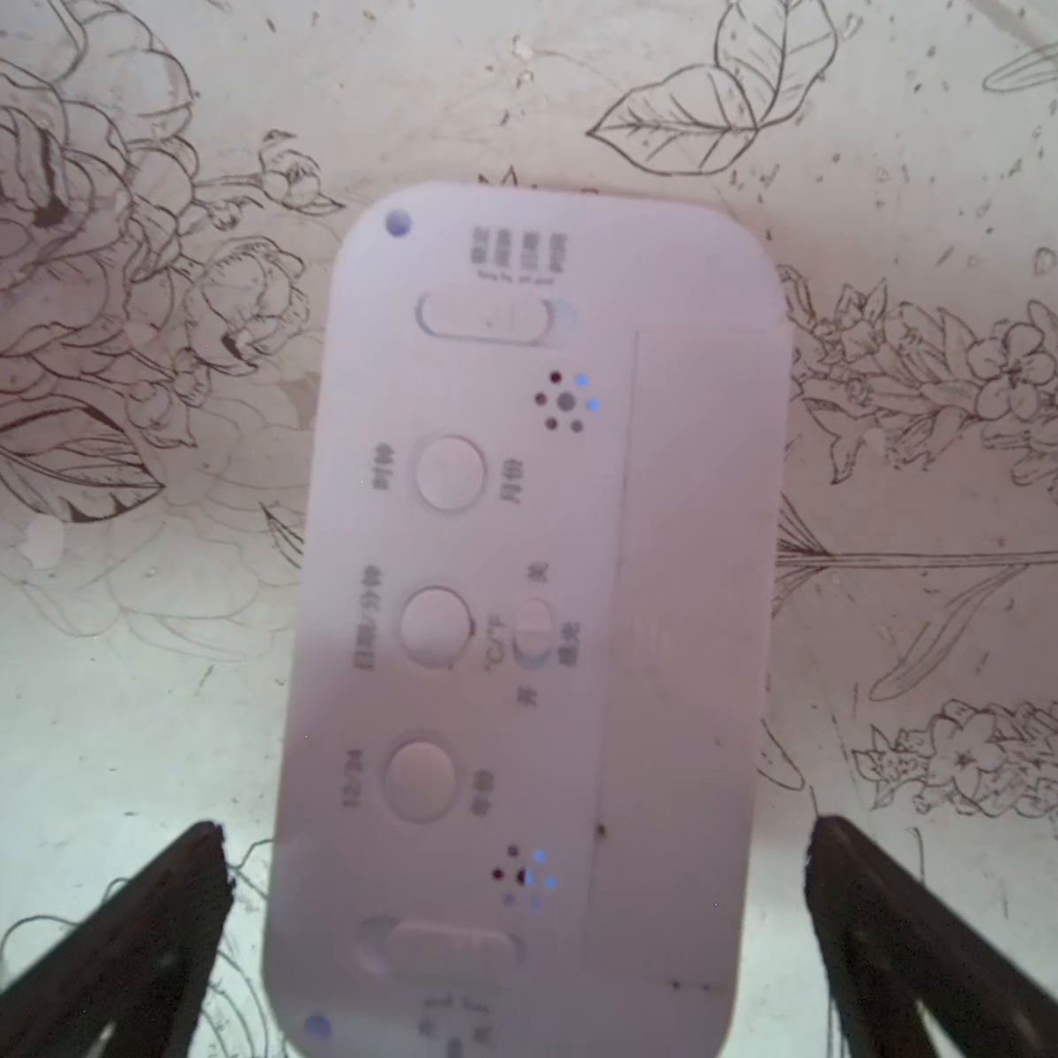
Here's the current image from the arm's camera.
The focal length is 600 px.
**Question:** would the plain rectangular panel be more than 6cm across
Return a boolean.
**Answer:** False

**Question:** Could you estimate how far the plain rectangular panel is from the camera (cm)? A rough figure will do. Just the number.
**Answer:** 10

